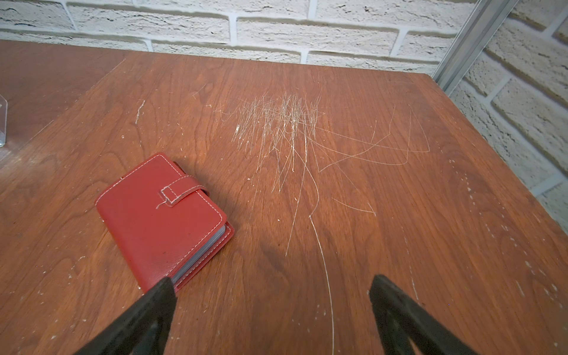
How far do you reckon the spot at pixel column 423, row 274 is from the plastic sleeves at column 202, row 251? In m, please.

0.185

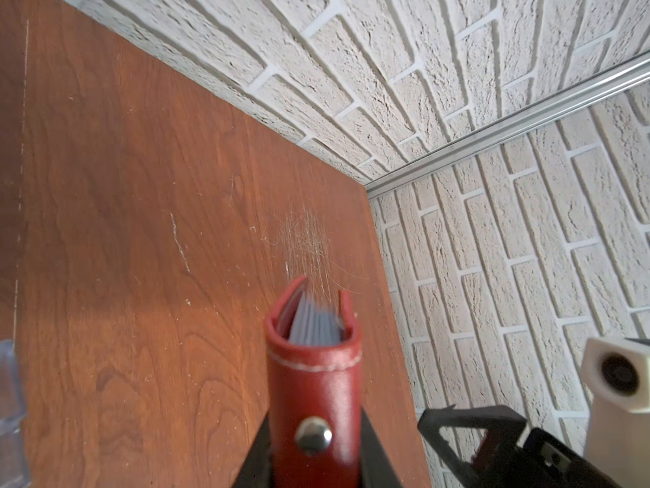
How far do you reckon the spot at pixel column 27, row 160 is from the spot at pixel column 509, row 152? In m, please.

0.713

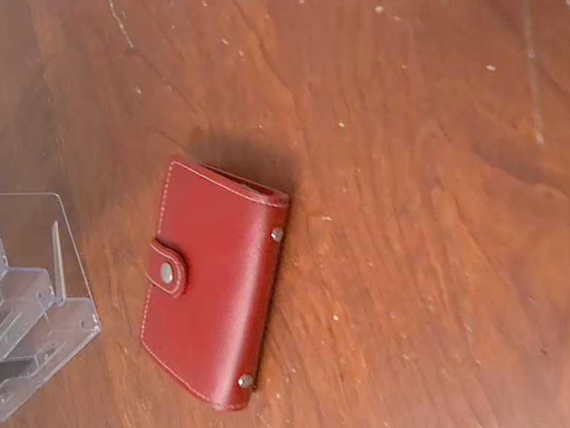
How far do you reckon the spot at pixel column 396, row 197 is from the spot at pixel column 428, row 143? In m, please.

0.025

